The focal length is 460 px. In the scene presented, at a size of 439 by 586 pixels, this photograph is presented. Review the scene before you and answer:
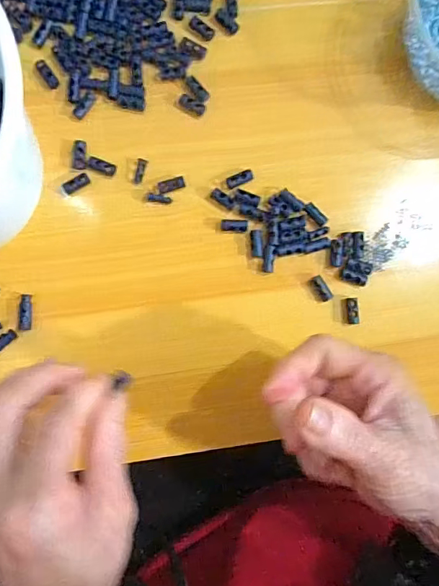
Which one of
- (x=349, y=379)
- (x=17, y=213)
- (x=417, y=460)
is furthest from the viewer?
(x=17, y=213)

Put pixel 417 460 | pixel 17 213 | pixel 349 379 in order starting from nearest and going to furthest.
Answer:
1. pixel 417 460
2. pixel 349 379
3. pixel 17 213

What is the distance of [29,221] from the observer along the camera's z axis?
30.9 cm

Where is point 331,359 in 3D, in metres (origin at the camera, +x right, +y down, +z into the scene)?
(0.062, 0.036, 0.255)

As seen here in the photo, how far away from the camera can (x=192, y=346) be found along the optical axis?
1.031 feet

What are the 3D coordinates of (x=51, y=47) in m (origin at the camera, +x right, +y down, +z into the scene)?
(-0.113, -0.165, 0.313)

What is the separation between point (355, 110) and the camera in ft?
1.09

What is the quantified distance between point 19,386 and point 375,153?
27.2 centimetres

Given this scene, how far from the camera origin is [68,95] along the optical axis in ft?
1.03

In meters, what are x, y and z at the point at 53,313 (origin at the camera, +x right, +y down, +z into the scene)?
(-0.111, 0.014, 0.310)

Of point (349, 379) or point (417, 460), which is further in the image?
point (349, 379)

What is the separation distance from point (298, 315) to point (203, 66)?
183mm

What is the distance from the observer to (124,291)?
1.037 ft

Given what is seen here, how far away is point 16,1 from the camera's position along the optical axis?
31.1 centimetres

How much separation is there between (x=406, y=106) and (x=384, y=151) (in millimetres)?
40

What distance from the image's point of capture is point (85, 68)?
12.33 inches

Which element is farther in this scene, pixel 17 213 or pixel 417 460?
pixel 17 213

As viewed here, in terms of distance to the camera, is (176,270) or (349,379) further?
(176,270)

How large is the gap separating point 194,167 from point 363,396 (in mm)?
183

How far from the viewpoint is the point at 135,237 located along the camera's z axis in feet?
1.04

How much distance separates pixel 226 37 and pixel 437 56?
0.469 ft

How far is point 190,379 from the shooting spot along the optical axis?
31.1cm

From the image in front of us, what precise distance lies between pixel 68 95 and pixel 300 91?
0.16 metres
